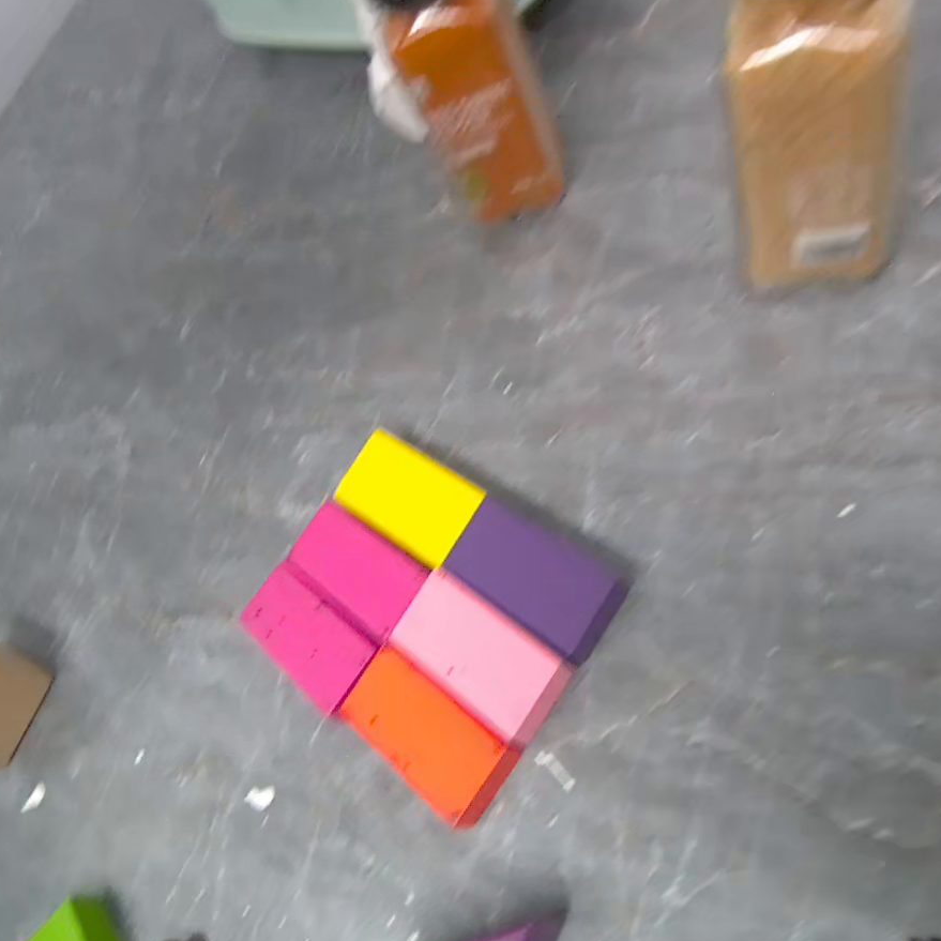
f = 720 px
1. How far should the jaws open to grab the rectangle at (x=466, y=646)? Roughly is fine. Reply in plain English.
About 31 millimetres across.
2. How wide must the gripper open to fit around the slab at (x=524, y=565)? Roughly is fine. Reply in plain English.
31 millimetres or so.
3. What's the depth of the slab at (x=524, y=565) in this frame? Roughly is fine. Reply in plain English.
Roughly 248 millimetres from the viewpoint.
